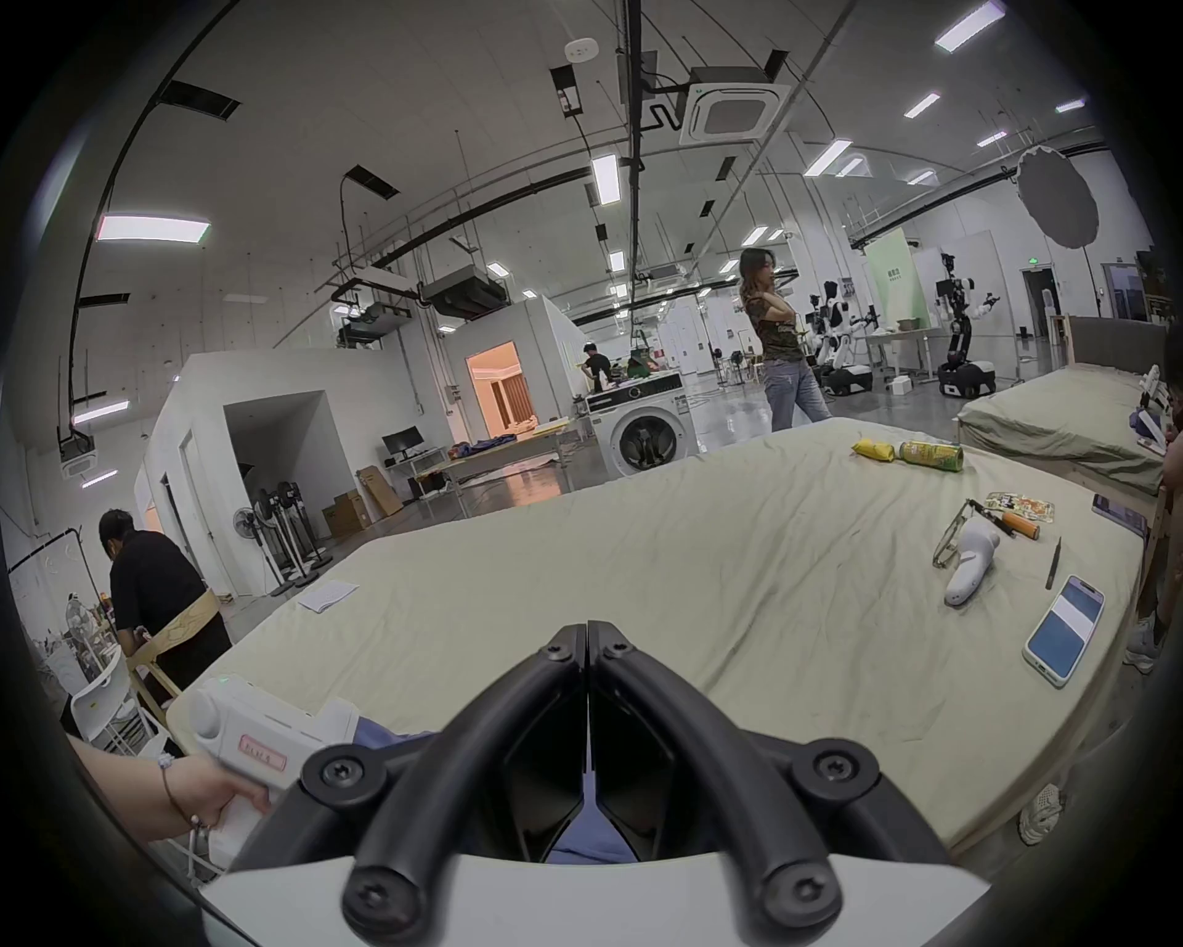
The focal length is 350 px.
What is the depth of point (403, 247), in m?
3.774
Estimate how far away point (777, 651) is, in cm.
32.3
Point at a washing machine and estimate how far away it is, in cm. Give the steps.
Location: (642, 425)
Endpoints: (596, 436), (689, 411)
Span in the image = √((689 − 596)² + (436 − 411)²) = 96 px
True span ≈ 58.6 cm
Distance from the camera = focal length × true span ÷ span in the image = 350 × 58.6 ÷ 96 = 213.6 cm
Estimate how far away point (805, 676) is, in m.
0.274
